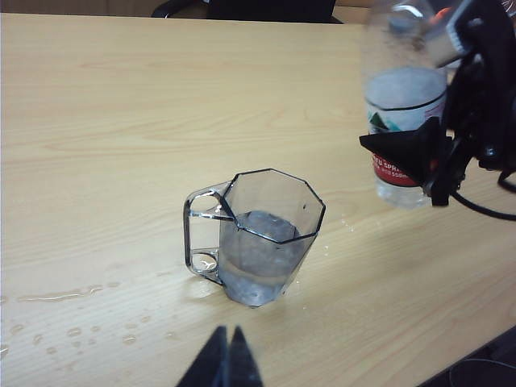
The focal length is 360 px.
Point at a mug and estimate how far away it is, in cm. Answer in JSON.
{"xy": [269, 211], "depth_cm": 32.8}
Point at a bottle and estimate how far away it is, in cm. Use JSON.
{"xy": [404, 85], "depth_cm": 29.6}
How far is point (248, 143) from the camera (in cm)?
51.2
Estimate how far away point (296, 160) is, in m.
0.507
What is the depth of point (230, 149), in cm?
49.4
